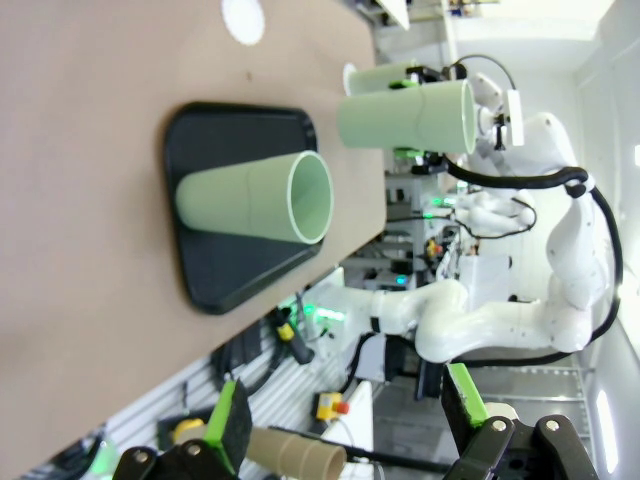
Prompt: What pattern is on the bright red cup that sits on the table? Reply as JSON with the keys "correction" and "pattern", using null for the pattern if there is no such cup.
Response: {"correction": "There is no bright red cup on the table; the cups there are pale green.", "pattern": null}

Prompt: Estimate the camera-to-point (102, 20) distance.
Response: About 0.27 m from the camera.

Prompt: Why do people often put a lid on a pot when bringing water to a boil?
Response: A lid traps heat and steam, so the water boils sooner.

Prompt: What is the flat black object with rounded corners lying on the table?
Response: A tray

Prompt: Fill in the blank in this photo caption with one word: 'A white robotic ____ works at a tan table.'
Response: Arm

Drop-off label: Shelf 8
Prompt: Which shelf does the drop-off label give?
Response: Shelf 8

